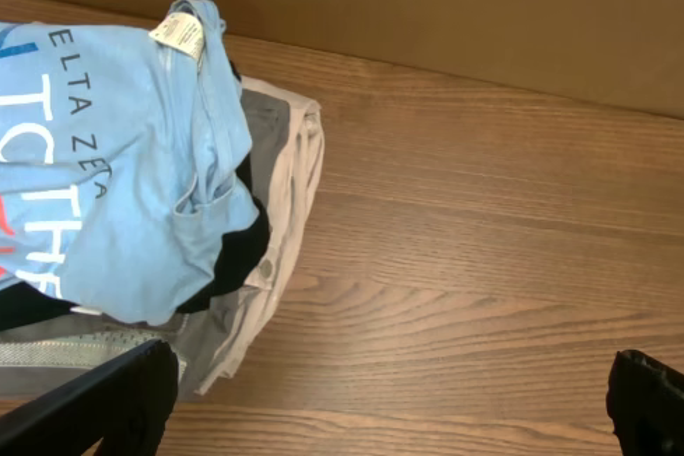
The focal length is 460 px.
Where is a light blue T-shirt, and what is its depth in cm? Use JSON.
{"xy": [100, 197], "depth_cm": 30.2}
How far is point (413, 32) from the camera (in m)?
0.471
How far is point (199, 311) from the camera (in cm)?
35.4
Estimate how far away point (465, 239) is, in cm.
49.2
